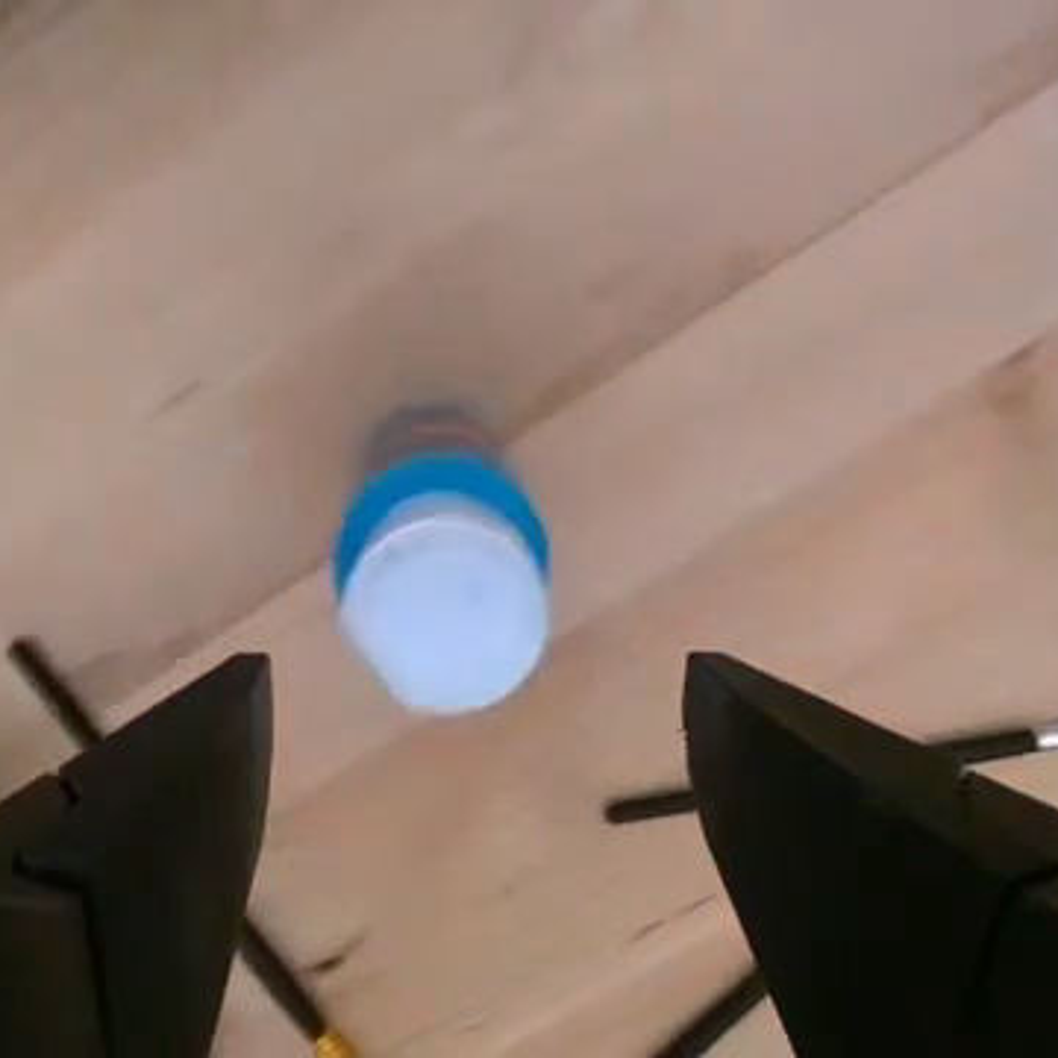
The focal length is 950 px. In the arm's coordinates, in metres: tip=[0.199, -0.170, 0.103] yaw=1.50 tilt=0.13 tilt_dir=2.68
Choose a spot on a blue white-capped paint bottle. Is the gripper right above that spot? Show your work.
Blue white-capped paint bottle: pixel (442, 589)
Going straight down, the gripper lands at: (468, 656)
Offset right in the picture ~ -0.003 m
Offset up in the picture ~ 0.009 m
Picture right, in the arm's axes = (cos(yaw), sin(yaw)) = (cos(1.50), sin(1.50)) = (0.071, 0.997)
Picture up, in the arm's axes = (-sin(yaw), cos(yaw)) = (-0.997, 0.071)
Move = offset right * picture right + offset up * picture up = -0.003 * (0.071, 0.997) + 0.009 * (-0.997, 0.071) = (-0.009, -0.002) m
Target = tip + move = (0.199, -0.170) + (-0.009, -0.002) = (0.190, -0.172) m
Length of the move = sqrt((-0.009)**2 + (-0.002)**2) = 0.009 m
Lined up (within 0.02 m)? 0.009 < 0.02, so yes
